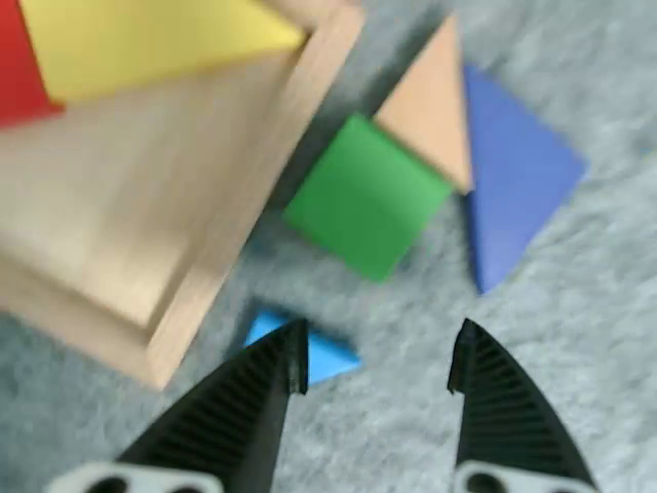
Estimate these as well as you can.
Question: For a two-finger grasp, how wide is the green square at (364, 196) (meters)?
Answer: 0.036m

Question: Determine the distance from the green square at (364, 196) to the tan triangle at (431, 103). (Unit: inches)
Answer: 1.2in

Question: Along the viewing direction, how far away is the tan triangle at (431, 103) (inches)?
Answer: 5.1in

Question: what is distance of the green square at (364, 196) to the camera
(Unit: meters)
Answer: 0.133m

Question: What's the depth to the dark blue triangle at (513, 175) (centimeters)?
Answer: 13.2cm

